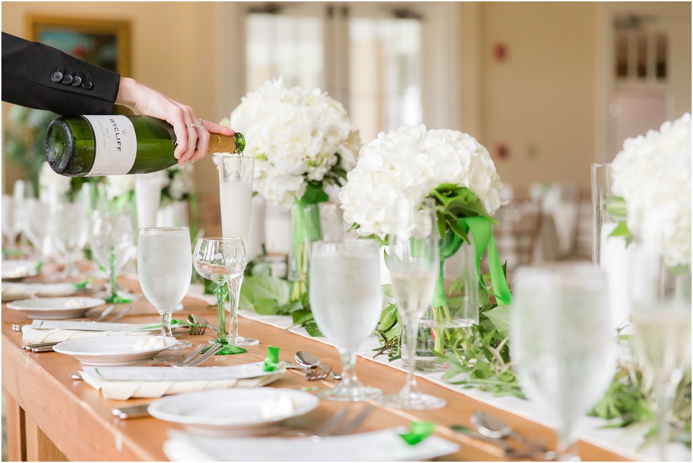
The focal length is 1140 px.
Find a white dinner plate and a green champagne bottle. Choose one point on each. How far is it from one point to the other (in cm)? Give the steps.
White dinner plate: pixel (229, 409), depth ≈ 119.4 cm
Green champagne bottle: pixel (119, 145), depth ≈ 156.4 cm
Difference across the image ≈ 36.0 cm
Depth difference = 156.4 − 119.4 = 37.0 cm
Distance = √(difference across the image² + depth difference²) = √(36.0² + 37.0²) = 51.6 cm
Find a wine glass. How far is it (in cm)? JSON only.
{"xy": [413, 288], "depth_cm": 124.4}
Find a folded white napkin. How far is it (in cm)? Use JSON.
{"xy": [170, 386], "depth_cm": 128.4}
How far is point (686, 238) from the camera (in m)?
1.116
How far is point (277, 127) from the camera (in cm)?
188.0
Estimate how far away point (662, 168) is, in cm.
113.1
